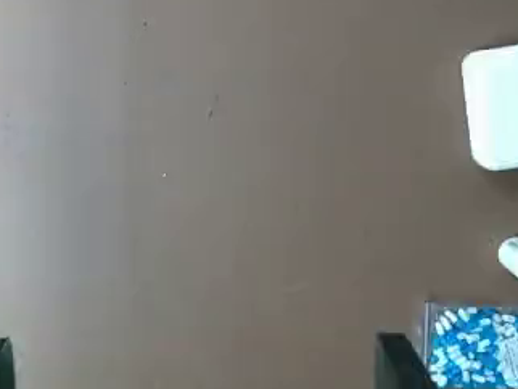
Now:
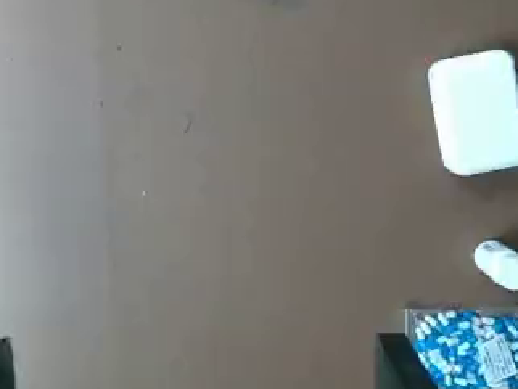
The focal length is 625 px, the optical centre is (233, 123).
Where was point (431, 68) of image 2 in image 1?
[466, 59]
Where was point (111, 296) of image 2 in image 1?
[128, 280]
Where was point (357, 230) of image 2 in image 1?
[382, 222]
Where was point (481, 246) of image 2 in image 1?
[506, 243]
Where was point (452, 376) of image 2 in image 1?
[470, 373]
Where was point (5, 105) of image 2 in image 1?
[26, 80]
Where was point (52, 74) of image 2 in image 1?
[75, 50]
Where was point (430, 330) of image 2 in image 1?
[450, 325]
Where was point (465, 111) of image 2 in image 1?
[500, 106]
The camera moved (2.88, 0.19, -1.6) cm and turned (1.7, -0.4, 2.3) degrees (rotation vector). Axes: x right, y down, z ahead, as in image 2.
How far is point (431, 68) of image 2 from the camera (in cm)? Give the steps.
Same point in image 1: (466, 59)
Lens distortion: small
Without the rotation = (466, 59) rotated by (-1.7, 0.4, -2.3) degrees = (468, 68)
Disparity in x = 468 − 431 = 37 px
Pixels from centre = 468 − 233 = 235 px
Depth = (focal length × move right − pixels from centre × move ahead) ÷ disparity = (625 × 2.88 − 235 × (-1.6)) ÷ 37 = (1800 − (-376)) ÷ 37 = 2176 ÷ 37 = 58.8 cm
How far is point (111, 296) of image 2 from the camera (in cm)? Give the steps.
Same point in image 1: (128, 280)
Lens distortion: small
Without the rotation = (128, 280) rotated by (-1.7, 0.4, -2.3) degrees = (138, 304)
Disparity in x = 138 − 111 = 27 px
Pixels from centre = 138 − 233 = -95 px
Depth = (focal length × move right − pixels from centre × move ahead) ÷ disparity = (625 × 2.88 − (-95) × (-1.6)) ÷ 27 = (1800 − 152) ÷ 27 = 1648 ÷ 27 = 61.0 cm
